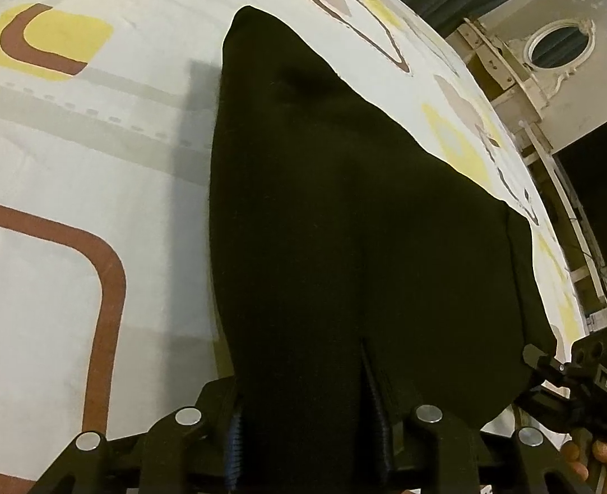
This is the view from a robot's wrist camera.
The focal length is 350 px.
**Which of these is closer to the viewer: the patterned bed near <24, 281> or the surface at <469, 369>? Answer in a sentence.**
For the patterned bed near <24, 281> versus the surface at <469, 369>, closer to the camera is the patterned bed near <24, 281>.

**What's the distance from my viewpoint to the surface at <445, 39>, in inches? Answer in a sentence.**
The camera is separated from the surface at <445, 39> by 101.8 inches.

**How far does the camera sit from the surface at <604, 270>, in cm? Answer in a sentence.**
Measured from the camera, the surface at <604, 270> is 135.6 centimetres away.

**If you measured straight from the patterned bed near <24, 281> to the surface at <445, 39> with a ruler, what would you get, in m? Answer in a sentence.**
The patterned bed near <24, 281> and the surface at <445, 39> sit about 3.470 metres from each other.

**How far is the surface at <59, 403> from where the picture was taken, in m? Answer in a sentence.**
Seen from the camera, the surface at <59, 403> lies at a depth of 0.081 metres.

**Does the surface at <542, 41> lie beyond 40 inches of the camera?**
Yes

